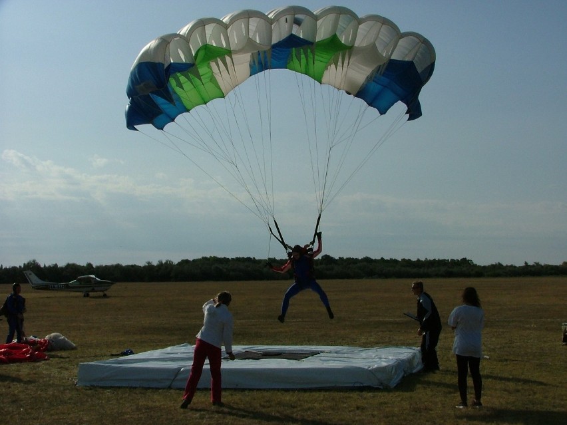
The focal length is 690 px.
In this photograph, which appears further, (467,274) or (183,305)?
(467,274)

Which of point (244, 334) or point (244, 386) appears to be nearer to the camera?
point (244, 386)

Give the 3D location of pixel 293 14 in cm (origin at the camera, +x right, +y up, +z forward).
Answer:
(15, 292, 1010)

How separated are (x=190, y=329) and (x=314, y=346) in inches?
324

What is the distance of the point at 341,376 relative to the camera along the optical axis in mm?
8391

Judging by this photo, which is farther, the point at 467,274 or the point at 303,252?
the point at 467,274

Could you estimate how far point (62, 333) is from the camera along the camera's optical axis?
721 inches

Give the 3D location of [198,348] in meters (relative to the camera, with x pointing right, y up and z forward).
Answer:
(-0.94, -1.52, 7.62)

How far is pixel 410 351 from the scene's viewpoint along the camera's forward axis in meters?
10.2

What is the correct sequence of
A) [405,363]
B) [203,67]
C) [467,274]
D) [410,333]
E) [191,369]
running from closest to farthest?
[191,369] → [405,363] → [203,67] → [410,333] → [467,274]

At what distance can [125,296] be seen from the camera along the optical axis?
40688 mm

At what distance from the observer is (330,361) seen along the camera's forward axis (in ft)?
30.2

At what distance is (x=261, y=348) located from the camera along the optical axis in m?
11.1

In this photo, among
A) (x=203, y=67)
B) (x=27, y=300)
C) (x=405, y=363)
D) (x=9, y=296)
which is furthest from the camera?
(x=27, y=300)

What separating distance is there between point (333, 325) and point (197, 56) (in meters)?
10.5

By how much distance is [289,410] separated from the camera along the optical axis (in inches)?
289

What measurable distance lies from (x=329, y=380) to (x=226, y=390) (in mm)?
1294

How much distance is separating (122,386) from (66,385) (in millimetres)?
809

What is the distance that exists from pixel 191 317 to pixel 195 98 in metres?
13.1

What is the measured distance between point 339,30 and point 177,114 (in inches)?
125

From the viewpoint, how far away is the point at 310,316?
73.6ft

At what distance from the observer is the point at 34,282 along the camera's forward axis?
4106cm

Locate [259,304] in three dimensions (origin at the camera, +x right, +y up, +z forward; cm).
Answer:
(-103, -403, 2986)
